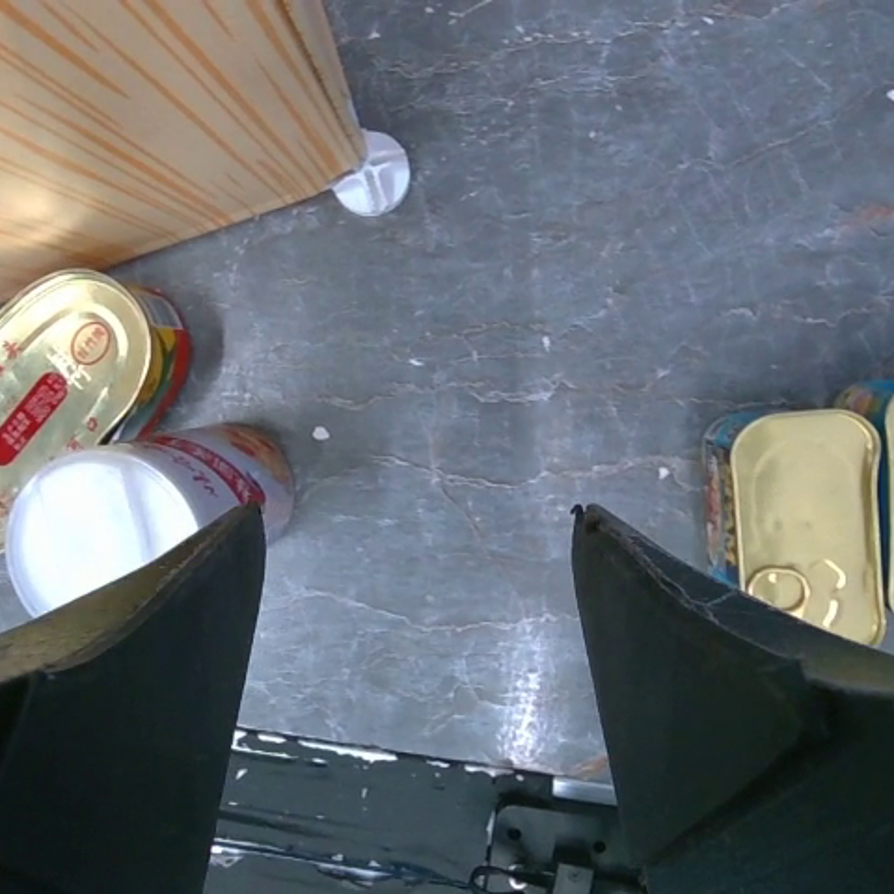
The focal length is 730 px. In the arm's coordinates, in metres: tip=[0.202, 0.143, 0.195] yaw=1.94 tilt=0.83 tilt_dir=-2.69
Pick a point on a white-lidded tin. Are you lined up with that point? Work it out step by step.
White-lidded tin: at (110, 531)
Spot straight below the gripper: (456, 460)
Offset right in the image ≈ -0.100 m
Offset up in the image ≈ -0.013 m
Image right, in the arm's axes = (cos(yaw), sin(yaw)) = (cos(1.94), sin(1.94)) = (-0.361, 0.933)
Image up, in the arm's axes = (-sin(yaw), cos(yaw)) = (-0.933, -0.361)
Move = offset right × image right + offset up × image up = -0.100 × (-0.361, 0.933) + (-0.013) × (-0.933, -0.361) = (0.048, -0.089) m
New position = tip + move = (0.202, 0.143) + (0.048, -0.089) = (0.250, 0.054) m
Length of the move = √(0.048² + (-0.089)²) = 0.101 m
Lined up (within 0.02 m)? 0.101 ≥ 0.02, so no
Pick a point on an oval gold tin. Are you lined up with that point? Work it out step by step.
Oval gold tin: at (17, 412)
Spot straight below the gripper: (456, 460)
Offset right in the image ≈ -0.186 m
Offset up in the image ≈ 0.023 m
Image right, in the arm's axes = (cos(yaw), sin(yaw)) = (cos(1.94), sin(1.94)) = (-0.361, 0.933)
Image up, in the arm's axes = (-sin(yaw), cos(yaw)) = (-0.933, -0.361)
Move = offset right × image right + offset up × image up = -0.186 × (-0.361, 0.933) + 0.023 × (-0.933, -0.361) = (0.046, -0.182) m
New position = tip + move = (0.202, 0.143) + (0.046, -0.182) = (0.248, -0.039) m
Length of the move = √(0.046² + (-0.182)²) = 0.188 m
Lined up (within 0.02 m)? 0.188 ≥ 0.02, so no
